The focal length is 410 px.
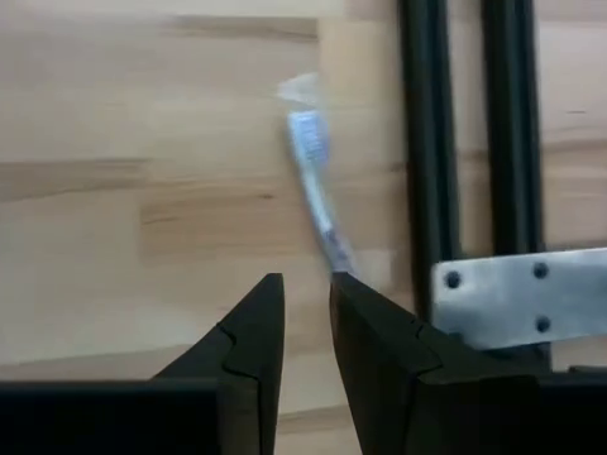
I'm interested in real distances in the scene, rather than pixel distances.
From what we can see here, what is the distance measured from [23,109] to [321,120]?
0.529 feet

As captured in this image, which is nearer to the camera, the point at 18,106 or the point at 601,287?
the point at 18,106

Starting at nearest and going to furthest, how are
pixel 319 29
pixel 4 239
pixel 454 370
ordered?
pixel 454 370, pixel 4 239, pixel 319 29

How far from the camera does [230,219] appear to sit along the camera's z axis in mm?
229

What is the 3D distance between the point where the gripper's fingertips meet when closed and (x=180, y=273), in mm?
134

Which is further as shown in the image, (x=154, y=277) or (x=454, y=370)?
(x=154, y=277)

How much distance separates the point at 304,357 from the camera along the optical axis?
238 millimetres

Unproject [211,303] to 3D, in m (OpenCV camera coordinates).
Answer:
(-0.051, 0.043, 0.227)

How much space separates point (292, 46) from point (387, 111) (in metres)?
0.07

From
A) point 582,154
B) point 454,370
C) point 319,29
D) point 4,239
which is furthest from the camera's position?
point 582,154

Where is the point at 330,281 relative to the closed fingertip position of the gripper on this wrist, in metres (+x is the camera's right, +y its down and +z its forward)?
(0.013, 0.013, 0.131)

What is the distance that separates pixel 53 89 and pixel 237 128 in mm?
99

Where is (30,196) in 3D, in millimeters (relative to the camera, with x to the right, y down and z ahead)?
(-144, -16, 206)

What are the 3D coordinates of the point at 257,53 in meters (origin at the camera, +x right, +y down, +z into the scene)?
(-0.026, -0.099, 0.231)

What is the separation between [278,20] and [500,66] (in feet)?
0.43

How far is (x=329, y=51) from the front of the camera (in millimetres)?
240

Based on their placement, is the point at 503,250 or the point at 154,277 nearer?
the point at 154,277

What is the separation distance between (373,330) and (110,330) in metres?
0.19

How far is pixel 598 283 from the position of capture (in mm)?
253

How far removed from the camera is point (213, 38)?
226 mm

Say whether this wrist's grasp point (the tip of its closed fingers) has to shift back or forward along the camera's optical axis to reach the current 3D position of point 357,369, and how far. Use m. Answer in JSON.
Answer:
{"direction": "back", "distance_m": 0.025}

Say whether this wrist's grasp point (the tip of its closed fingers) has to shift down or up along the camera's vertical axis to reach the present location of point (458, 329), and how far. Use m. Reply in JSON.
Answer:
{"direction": "down", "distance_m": 0.039}

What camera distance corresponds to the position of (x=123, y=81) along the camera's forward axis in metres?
0.22

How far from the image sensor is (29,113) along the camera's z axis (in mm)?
206

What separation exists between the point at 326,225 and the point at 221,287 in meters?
0.07

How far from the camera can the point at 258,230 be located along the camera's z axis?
0.23 metres

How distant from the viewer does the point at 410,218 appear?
248 millimetres
